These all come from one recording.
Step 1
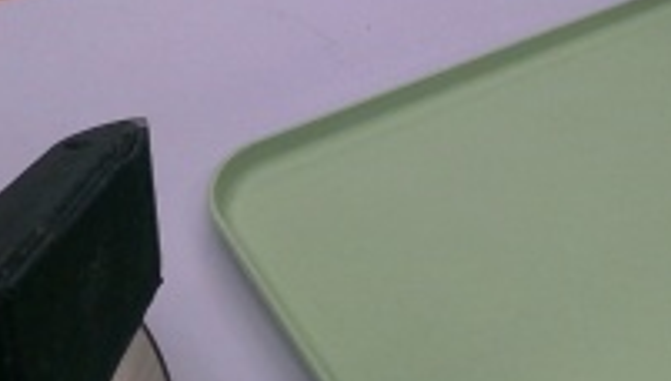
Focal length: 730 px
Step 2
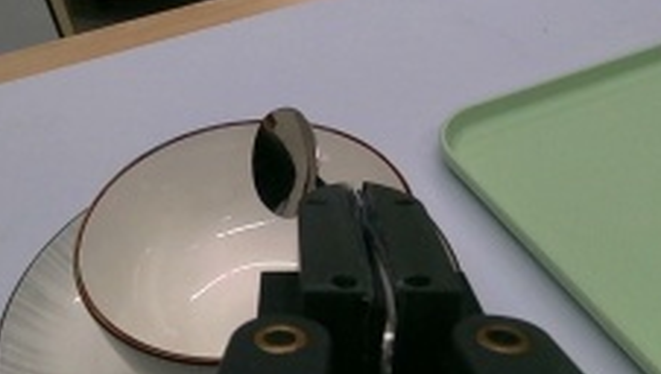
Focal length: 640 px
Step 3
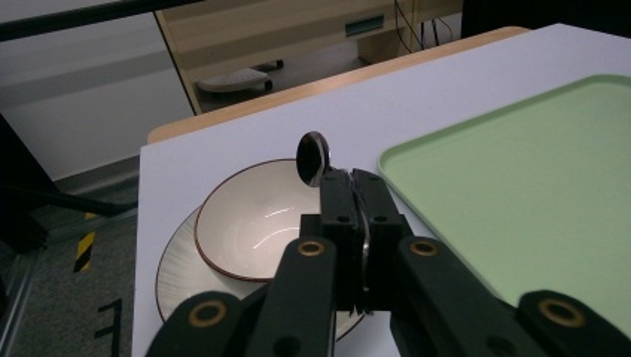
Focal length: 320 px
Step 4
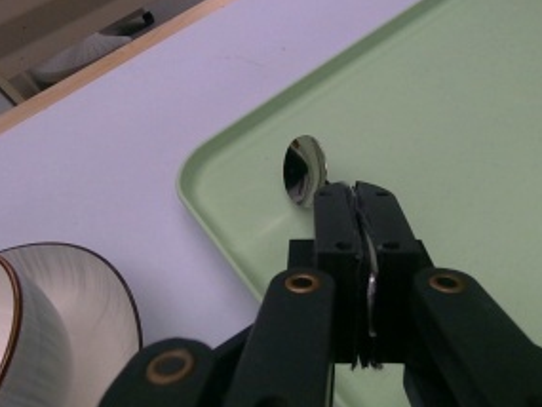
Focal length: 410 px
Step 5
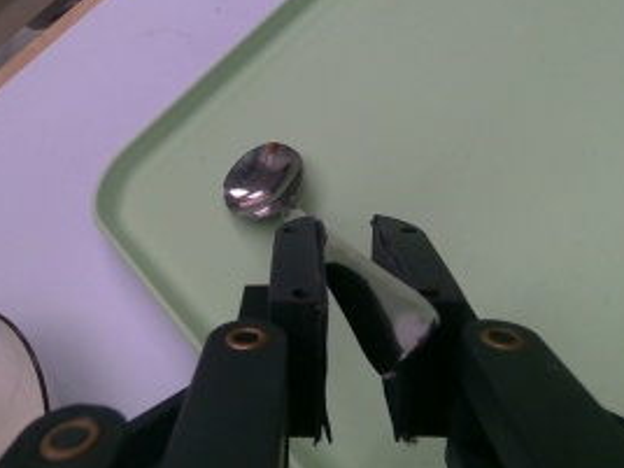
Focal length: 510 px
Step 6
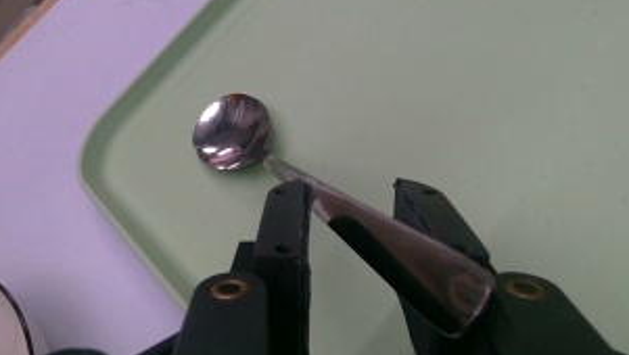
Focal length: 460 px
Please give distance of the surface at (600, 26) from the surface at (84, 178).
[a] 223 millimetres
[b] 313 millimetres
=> a
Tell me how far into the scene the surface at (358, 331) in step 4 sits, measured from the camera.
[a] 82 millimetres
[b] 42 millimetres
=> a
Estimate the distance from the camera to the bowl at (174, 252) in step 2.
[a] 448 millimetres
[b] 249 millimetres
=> b
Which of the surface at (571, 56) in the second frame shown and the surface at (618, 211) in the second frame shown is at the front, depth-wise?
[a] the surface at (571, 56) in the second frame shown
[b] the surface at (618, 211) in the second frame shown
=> b
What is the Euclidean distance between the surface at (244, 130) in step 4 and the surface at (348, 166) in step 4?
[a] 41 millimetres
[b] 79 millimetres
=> b
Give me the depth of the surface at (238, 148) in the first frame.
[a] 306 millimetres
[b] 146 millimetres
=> a
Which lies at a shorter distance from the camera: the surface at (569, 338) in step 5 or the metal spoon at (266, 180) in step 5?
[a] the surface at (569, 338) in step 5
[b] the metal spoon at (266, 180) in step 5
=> a
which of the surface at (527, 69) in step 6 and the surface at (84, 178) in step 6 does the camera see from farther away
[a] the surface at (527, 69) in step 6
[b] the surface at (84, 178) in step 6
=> b
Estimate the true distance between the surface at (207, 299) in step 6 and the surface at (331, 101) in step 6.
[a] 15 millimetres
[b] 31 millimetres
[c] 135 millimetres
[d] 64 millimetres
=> c
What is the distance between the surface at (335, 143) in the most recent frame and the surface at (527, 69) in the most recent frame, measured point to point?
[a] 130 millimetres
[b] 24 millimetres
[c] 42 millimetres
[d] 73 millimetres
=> d
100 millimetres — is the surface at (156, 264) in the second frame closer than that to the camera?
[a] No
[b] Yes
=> a
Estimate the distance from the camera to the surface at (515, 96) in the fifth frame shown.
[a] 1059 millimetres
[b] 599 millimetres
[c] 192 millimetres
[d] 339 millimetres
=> c
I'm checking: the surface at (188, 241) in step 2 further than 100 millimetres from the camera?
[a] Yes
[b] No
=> a
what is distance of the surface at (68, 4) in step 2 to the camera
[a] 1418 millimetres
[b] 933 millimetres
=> a
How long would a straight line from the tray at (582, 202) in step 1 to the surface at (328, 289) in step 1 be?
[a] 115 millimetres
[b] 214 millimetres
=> a
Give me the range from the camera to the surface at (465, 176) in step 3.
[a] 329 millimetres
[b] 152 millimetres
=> a
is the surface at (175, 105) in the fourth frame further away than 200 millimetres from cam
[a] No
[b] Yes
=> b
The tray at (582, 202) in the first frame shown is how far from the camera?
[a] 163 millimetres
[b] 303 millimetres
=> b
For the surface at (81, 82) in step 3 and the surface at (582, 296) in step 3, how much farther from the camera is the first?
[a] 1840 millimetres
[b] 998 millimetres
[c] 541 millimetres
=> b
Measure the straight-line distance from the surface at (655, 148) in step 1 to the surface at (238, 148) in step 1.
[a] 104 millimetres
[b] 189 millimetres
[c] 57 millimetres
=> b
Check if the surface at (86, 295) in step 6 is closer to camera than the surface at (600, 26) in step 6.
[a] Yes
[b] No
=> b
